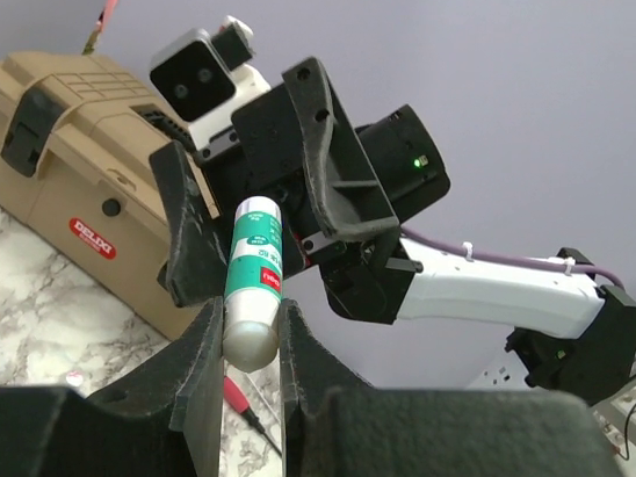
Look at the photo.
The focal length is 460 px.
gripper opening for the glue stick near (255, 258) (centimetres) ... 2
